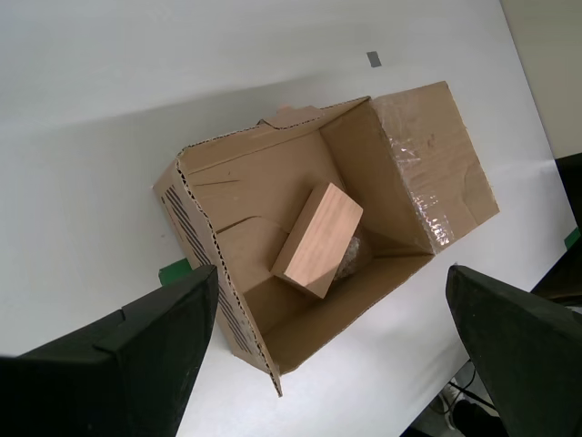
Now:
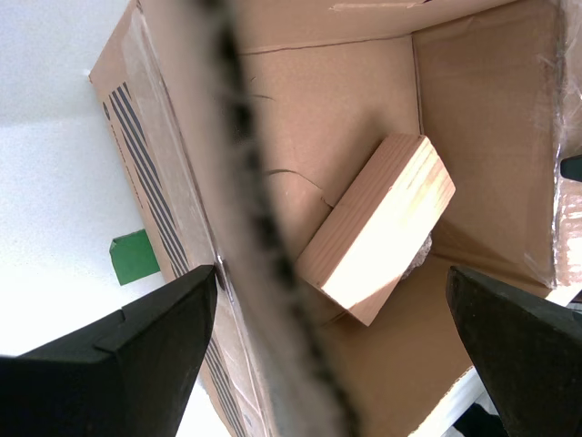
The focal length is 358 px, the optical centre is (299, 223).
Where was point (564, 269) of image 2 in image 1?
[435, 240]
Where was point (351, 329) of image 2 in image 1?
[316, 305]
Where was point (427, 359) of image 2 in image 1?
[354, 305]
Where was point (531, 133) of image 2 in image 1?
[387, 167]
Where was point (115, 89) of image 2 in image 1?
[168, 188]
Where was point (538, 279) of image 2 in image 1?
[426, 251]
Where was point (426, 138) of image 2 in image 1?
[330, 184]
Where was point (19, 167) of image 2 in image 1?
[126, 233]
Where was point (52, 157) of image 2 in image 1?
[139, 227]
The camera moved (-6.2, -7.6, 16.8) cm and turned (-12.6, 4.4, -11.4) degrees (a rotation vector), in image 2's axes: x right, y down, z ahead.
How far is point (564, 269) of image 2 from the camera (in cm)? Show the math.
Match in image 1: (435, 240)
Lens distortion: small
Corrected for the turn = (435, 240) rotated by (12.6, -4.4, 11.4) degrees = (407, 185)
Disparity in x = 407 − 564 = -157 px
Pixels from centre = 407 − 299 = 108 px
Depth = (focal length × move right − pixels from centre × move ahead) ÷ disparity = (358 × (-6.2) − 108 × 16.8) ÷ (-157) = (-2219.6 − 1814.4) ÷ (-157) = -4034 ÷ (-157) = 25.7 cm
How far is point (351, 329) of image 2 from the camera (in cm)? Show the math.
Match in image 1: (316, 305)
Lens distortion: small
Corrected for the turn = (316, 305) rotated by (12.6, -4.4, 11.4) degrees = (280, 224)
Disparity in y = 224 − 329 = -105 px
Pixels from centre = 224 − 223 = 1 px
Depth = (focal length × move down − pixels from centre × move ahead) ÷ disparity = (358 × (-7.6) − 1 × 16.8) ÷ (-105) = (-2720.8 − 16.8) ÷ (-105) = -2737.6 ÷ (-105) = 26.1 cm
